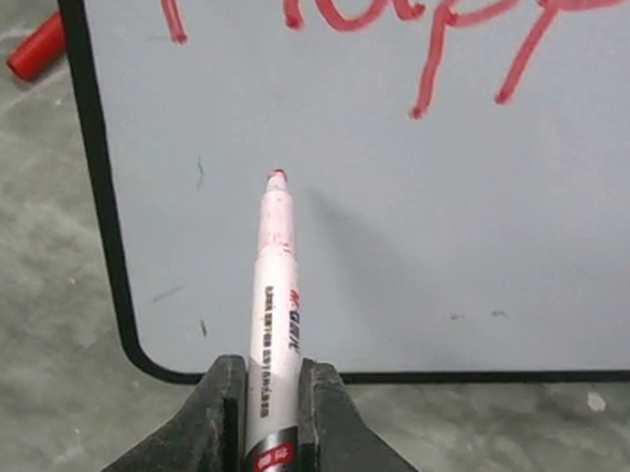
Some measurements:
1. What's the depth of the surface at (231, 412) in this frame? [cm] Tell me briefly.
From the lens, the surface at (231, 412) is about 12.6 cm away.
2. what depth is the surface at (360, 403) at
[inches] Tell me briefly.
The surface at (360, 403) appears at a camera distance of 11.1 in.
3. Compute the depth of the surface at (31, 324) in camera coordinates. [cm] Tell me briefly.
The range from the camera to the surface at (31, 324) is 28.8 cm.
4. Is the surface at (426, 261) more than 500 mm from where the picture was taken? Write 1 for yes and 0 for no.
0
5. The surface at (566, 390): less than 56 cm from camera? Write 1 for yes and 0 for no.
1
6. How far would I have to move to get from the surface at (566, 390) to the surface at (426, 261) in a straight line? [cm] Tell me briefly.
The real-world distance between the surface at (566, 390) and the surface at (426, 261) is approximately 9.5 cm.
